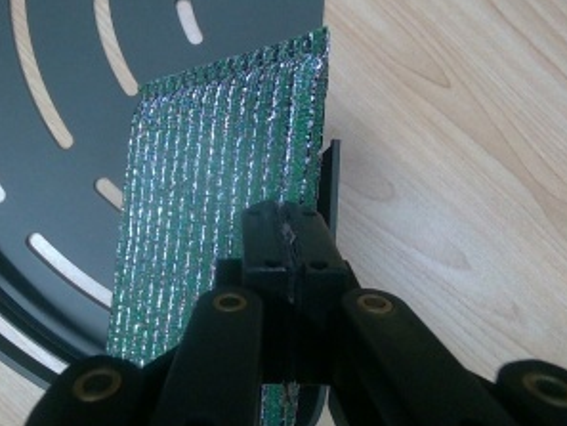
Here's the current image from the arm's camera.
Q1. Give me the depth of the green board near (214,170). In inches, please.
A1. 6

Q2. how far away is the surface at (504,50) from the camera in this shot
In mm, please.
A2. 228

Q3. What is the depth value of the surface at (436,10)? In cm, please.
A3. 22

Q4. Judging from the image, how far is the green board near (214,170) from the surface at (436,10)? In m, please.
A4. 0.16

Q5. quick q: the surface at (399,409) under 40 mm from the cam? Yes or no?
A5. No.

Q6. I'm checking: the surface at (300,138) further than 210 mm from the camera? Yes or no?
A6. No.

